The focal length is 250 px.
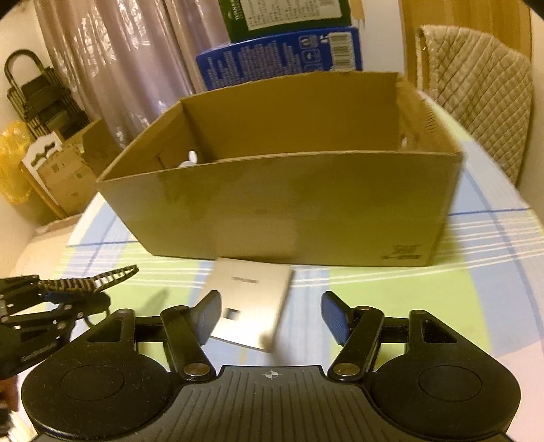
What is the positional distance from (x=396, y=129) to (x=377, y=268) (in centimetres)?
21.7

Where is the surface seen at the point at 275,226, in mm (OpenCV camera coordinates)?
(3, -7, 214)

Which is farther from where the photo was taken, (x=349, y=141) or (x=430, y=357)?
(x=349, y=141)

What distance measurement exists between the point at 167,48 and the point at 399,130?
4.744 feet

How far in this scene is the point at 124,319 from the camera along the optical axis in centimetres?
7.5

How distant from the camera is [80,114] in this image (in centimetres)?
135.0

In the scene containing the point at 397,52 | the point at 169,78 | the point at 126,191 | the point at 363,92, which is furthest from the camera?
the point at 169,78

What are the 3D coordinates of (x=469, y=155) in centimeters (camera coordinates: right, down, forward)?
(32.6, -13.2, 30.9)

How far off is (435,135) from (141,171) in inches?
12.71

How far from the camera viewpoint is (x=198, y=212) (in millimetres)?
221

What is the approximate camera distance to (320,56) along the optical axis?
1.105 feet

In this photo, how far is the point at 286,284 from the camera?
238 mm

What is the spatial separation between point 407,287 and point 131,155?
1.113ft

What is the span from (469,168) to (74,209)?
1.558 metres

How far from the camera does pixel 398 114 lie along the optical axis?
0.964 feet

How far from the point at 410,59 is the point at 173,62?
4.249 feet

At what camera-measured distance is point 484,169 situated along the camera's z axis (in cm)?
28.1

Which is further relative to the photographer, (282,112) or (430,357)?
(282,112)

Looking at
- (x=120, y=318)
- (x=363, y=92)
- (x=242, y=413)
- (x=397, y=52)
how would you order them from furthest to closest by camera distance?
1. (x=397, y=52)
2. (x=363, y=92)
3. (x=120, y=318)
4. (x=242, y=413)

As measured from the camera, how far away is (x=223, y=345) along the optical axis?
0.215m

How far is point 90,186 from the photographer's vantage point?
97.6 centimetres

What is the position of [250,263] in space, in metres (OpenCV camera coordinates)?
(-0.022, 0.029, 0.262)

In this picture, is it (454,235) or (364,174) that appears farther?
(454,235)
